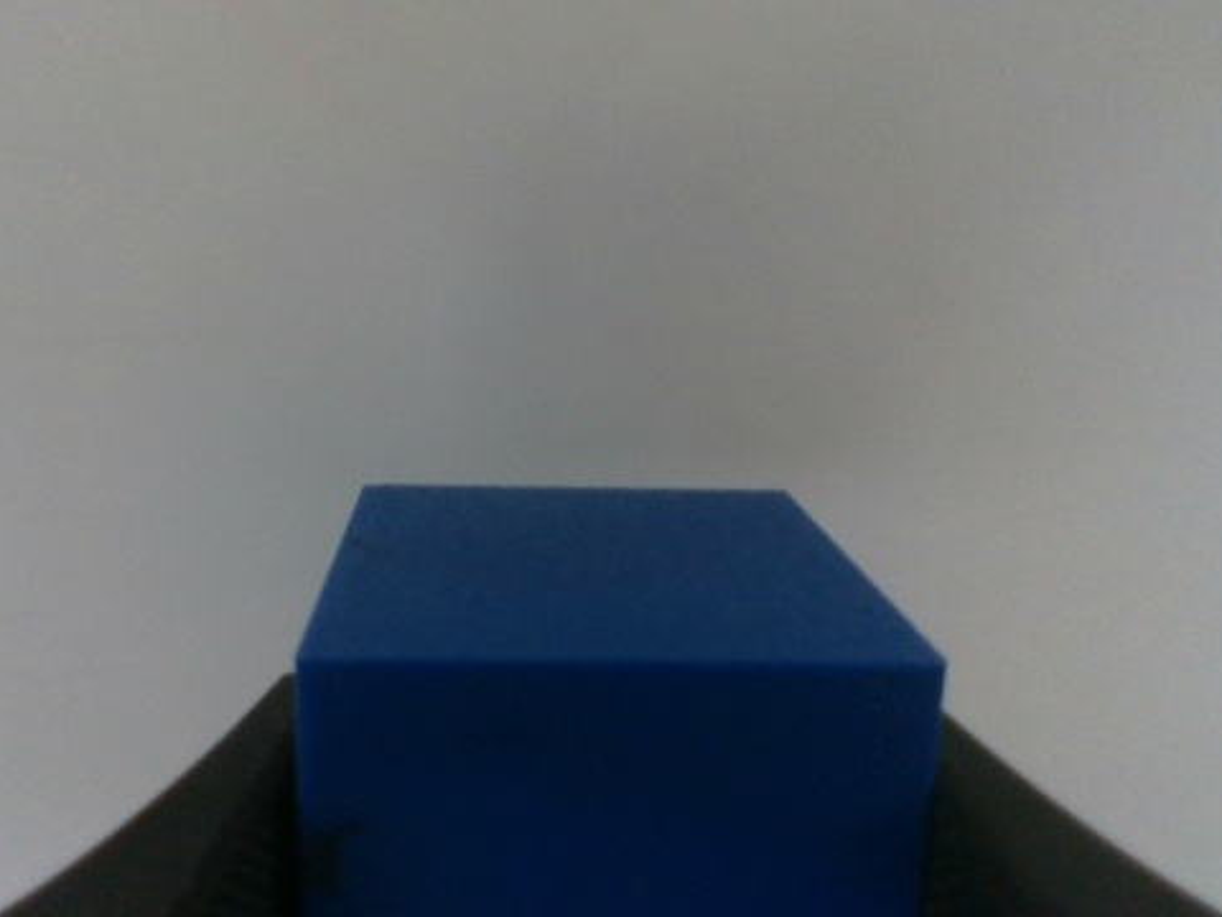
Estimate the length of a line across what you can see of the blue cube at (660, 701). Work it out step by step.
Physical size ≈ 5.6 cm
Edges: (296, 701), (940, 701)
Size in the image = 940 - 296 = 644 px
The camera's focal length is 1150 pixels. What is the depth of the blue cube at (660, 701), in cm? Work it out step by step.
Distance = focal length × physical size / size in the image = 1150 × 5.6 / 644 = 10.0 cm
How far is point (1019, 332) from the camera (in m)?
0.201
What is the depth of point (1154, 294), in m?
0.202
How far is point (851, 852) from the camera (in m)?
0.104
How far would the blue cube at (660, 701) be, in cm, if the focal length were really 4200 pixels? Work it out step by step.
Distance = focal length × physical size / size in the image = 4200 × 5.6 / 644 = 36.5 cm
